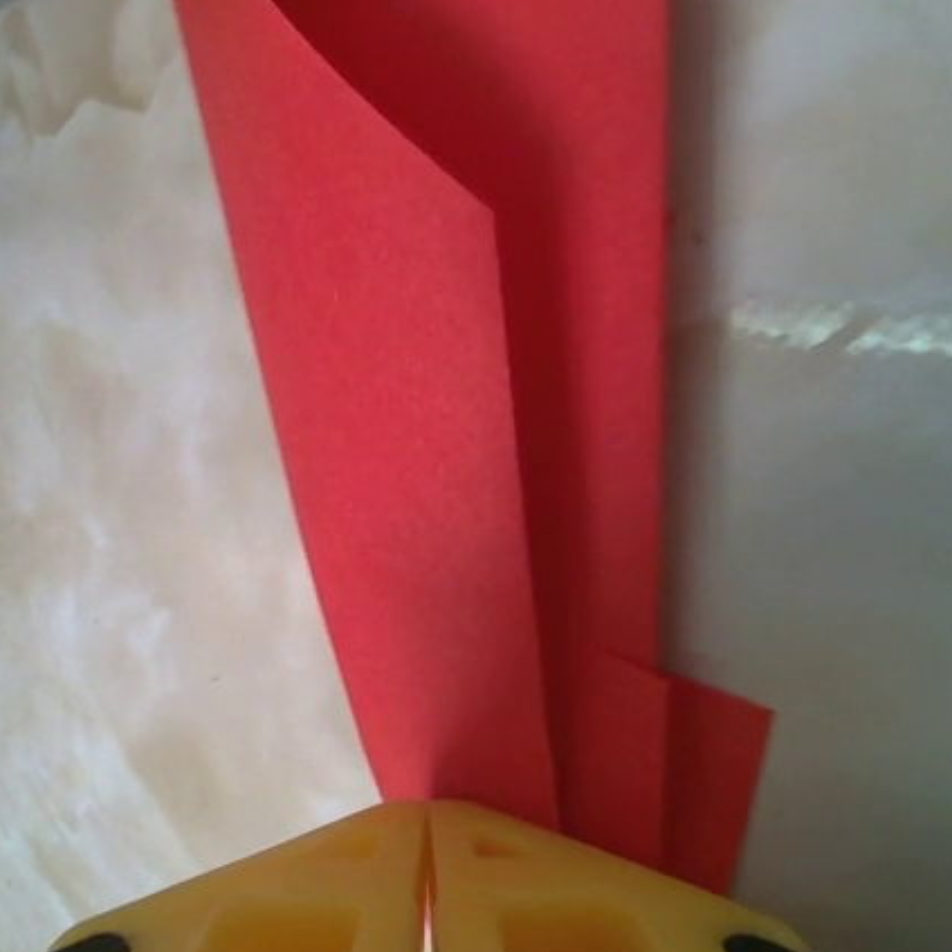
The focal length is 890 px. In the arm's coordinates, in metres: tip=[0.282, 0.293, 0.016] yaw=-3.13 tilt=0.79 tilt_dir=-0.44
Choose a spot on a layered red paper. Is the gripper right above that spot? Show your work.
Layered red paper: pixel (436, 129)
Going straight down, the gripper lands at: (469, 820)
Error right in the picture ≈ 0.004 m
Error up in the picture ≈ 0.071 m
Picture right, in the arm's axes = (cos(yaw), sin(yaw)) = (cos(-3.13), sin(-3.13)) = (-1.000, -0.012)
Picture up, in the arm's axes = (-sin(yaw), cos(yaw)) = (0.012, -1.000)
Move = error right × picture right + error up × picture up = 0.004 × (-1.000, -0.012) + 0.071 × (0.012, -1.000) = (-0.003, -0.071) m
New position = tip + move = (0.282, 0.293) + (-0.003, -0.071) = (0.279, 0.222) m
Distance to move = √((-0.003)² + (-0.071)²) = 0.071 m
Lined up (within 0.02 m)? 0.071 ≥ 0.02, so no
